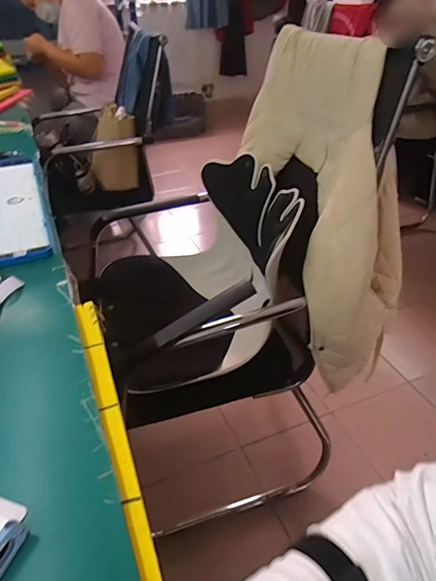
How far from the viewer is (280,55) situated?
2.836 ft

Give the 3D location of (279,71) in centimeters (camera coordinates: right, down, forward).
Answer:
(12.8, -45.4, 87.3)

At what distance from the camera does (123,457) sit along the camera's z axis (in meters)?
0.331

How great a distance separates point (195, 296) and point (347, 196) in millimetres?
527

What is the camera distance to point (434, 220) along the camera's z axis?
2.523 meters

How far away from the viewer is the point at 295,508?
3.389 feet

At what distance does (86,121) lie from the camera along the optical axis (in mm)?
2044

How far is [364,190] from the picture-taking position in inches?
25.64

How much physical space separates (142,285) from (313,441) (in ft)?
2.016

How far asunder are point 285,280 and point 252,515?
23.31 inches

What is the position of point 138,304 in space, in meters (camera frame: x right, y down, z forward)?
(-0.199, 0.035, 1.027)

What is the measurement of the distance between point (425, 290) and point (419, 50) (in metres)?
1.411

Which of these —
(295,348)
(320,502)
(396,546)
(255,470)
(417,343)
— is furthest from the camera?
(417,343)

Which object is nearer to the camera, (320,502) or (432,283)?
(320,502)

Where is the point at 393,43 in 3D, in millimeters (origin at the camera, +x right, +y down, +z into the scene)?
(825, -1158, 1993)

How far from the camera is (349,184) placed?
667 millimetres

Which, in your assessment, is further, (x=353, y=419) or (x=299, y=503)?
(x=353, y=419)

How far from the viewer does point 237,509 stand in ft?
3.374

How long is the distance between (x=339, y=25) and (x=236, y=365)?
69.26 inches

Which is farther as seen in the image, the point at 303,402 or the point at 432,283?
the point at 432,283

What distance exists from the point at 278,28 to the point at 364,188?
48.7 cm

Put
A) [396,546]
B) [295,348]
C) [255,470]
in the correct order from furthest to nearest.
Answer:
[255,470] > [295,348] > [396,546]

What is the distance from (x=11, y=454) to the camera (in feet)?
1.351
